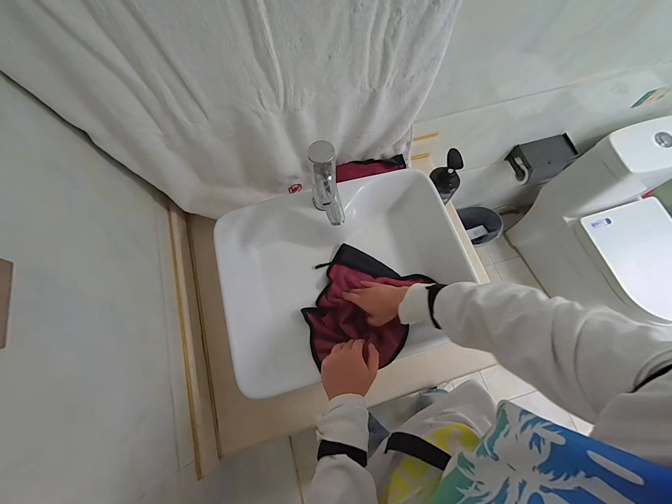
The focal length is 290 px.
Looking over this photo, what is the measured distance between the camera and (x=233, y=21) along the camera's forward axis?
36.0 centimetres

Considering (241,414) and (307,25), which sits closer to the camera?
(307,25)

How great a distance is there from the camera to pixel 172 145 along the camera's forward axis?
1.666ft

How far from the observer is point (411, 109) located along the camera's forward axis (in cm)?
59.3

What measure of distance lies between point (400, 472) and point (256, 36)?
0.618m

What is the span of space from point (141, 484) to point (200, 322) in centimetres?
31.1

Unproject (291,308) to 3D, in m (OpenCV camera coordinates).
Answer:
(-0.097, 0.123, 0.620)

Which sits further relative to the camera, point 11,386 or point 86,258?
point 86,258

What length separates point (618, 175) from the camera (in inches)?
35.88

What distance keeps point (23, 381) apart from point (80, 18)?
38.3 cm

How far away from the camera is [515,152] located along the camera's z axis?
935 millimetres

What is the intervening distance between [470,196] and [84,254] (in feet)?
5.118

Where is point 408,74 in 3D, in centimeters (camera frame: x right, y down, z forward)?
(12.8, -31.6, 50.7)

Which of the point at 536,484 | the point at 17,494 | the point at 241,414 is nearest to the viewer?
the point at 536,484

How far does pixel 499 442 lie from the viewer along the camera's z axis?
10.32 inches

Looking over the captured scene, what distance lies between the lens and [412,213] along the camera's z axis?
67.9 cm

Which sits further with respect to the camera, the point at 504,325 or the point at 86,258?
the point at 86,258

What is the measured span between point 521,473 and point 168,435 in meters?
0.484

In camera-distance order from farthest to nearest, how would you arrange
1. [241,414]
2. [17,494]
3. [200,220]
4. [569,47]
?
1. [569,47]
2. [200,220]
3. [241,414]
4. [17,494]

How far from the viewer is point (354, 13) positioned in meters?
0.390

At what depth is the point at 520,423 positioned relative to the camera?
258 millimetres

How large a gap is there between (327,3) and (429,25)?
0.546 feet

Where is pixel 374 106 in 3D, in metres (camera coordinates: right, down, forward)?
(0.075, -0.284, 0.555)
